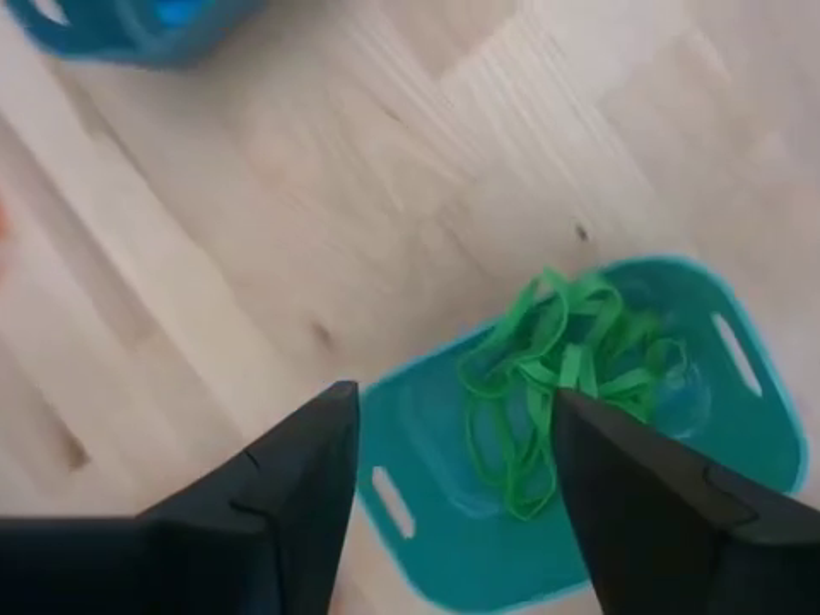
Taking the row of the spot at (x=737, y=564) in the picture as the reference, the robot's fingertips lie above it.
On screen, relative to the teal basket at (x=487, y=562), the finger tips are higher.
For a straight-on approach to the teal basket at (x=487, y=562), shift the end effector 24 mm to the right and 131 mm down.
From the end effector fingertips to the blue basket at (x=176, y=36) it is 203 mm.
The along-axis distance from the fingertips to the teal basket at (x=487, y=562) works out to 90 mm.
